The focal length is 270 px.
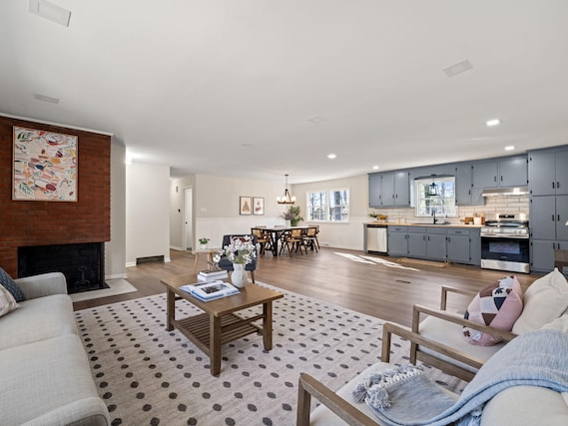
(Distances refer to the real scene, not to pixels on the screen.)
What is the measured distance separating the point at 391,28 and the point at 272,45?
86 cm

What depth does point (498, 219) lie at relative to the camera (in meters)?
6.06

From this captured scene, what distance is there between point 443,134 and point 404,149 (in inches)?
39.0

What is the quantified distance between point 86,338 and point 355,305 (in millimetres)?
2954

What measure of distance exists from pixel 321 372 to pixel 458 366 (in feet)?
3.14

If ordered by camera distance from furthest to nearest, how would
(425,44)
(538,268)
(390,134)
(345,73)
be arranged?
(538,268)
(390,134)
(345,73)
(425,44)

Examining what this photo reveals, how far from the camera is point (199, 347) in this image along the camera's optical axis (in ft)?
7.45

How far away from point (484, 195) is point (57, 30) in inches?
298

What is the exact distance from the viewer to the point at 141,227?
6409 millimetres

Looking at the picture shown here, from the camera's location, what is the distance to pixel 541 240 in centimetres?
526

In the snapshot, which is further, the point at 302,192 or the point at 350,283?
the point at 302,192

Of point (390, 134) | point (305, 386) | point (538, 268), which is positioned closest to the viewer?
point (305, 386)

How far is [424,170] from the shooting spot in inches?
279

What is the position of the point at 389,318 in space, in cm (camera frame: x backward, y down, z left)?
(-310, 120, -120)

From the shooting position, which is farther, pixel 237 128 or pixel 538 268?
pixel 538 268

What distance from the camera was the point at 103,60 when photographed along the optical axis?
2.29 meters

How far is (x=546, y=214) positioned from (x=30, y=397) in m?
7.30

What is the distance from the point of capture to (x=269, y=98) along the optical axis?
9.95ft

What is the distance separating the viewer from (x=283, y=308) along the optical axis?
3.44 metres

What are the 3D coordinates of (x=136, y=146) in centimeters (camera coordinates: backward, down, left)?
(-501, -122, 269)

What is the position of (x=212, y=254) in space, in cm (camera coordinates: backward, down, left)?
(-498, 76, 130)

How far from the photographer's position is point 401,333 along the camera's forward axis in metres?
1.54

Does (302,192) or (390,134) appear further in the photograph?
(302,192)
